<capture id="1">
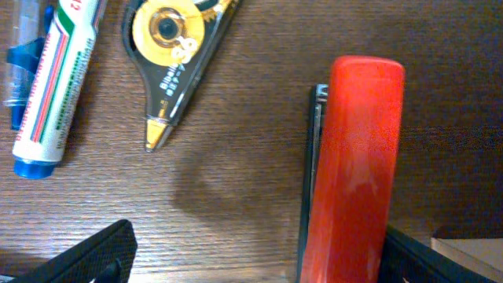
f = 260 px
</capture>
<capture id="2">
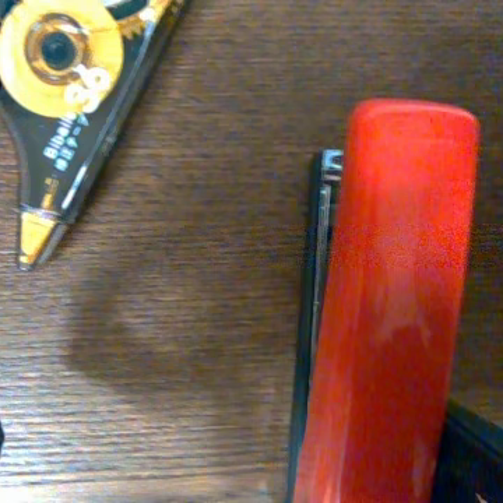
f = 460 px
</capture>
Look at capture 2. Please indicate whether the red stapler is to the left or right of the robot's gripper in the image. right
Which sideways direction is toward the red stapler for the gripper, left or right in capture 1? right
